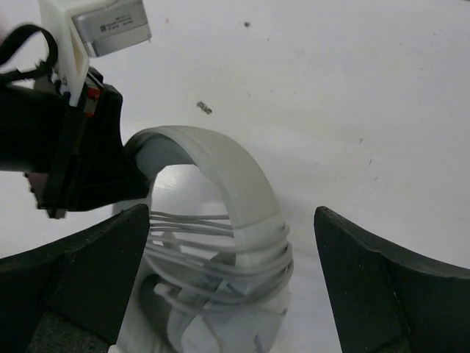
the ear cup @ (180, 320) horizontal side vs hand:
left
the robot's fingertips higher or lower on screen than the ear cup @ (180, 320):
higher
